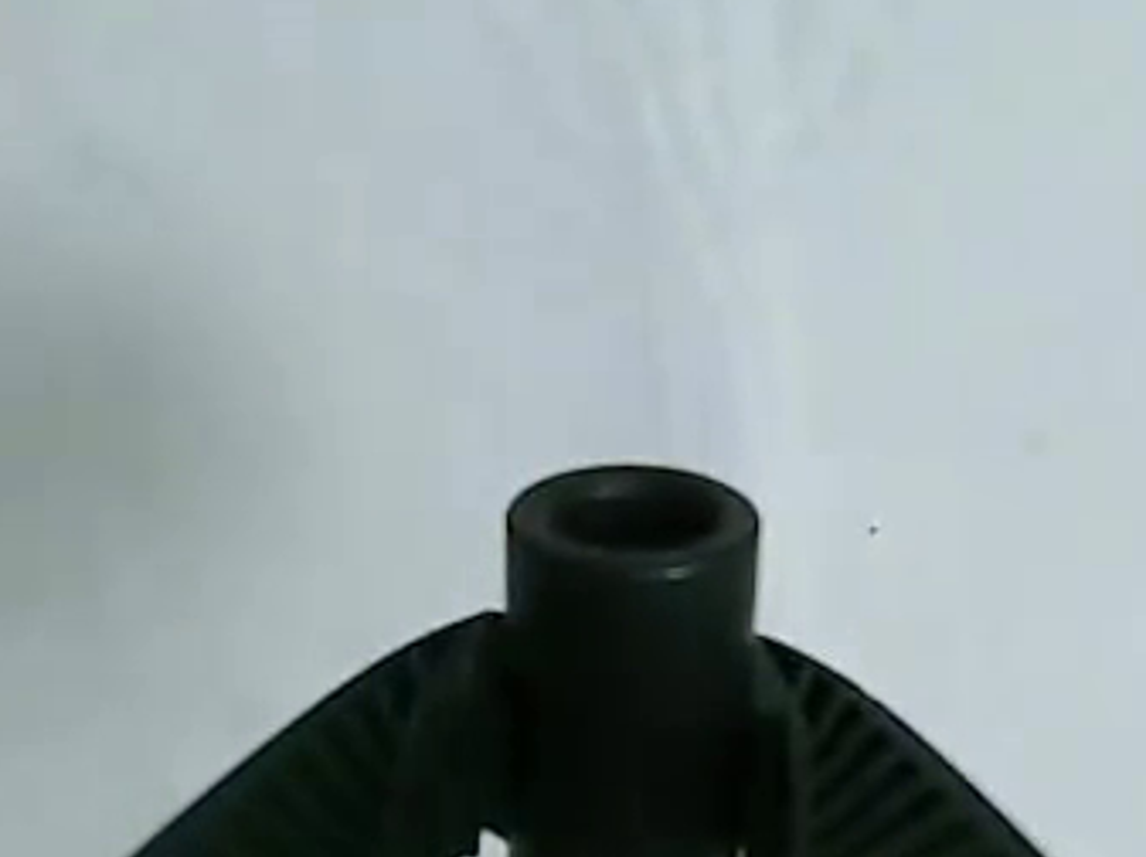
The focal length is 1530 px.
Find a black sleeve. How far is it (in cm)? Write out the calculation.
Pixel: (634, 658)
Edges: (519, 719), (761, 722)
Apparent span = √((761 - 519)² + (722 - 719)²) = 242 px
Real span ≈ 2.0 cm
Depth = focal length × real span / apparent span = 1530 × 2.0 / 242 = 12.6 cm
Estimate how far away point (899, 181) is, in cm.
22.0
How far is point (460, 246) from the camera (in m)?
0.211
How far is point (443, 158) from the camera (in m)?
0.211
